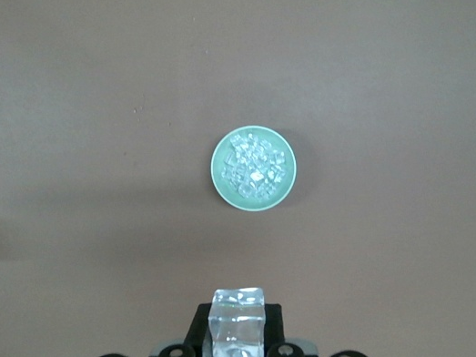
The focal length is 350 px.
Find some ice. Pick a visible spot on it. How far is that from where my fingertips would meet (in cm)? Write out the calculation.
Where the fingertips would meet: at (239, 322), depth ≈ 16.4 cm
Ice: at (237, 318), depth ≈ 13.8 cm
Ahead = object depth − fingertip depth = 13.8 − 16.4 = -2.6 cm
Right of the fingertips ≈ 0.1 cm
Down from the fingertips ≈ -1.1 cm
Distance = √(ahead² + right² + down²) = √((-2.6)² + 0.1² + (-1.1)²) = 2.8 cm
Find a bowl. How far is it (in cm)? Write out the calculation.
Pixel: (253, 168)
Edge pixels: (211, 168), (296, 168)
Size in the image = 296 − 211 = 85 px
Actual size ≈ 13.5 cm
Distance from the camera = focal length × actual size ÷ size in the image = 350 × 13.5 ÷ 85 = 55.6 cm
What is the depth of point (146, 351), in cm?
66.8
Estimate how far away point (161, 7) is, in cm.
56.1
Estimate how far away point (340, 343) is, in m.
0.663
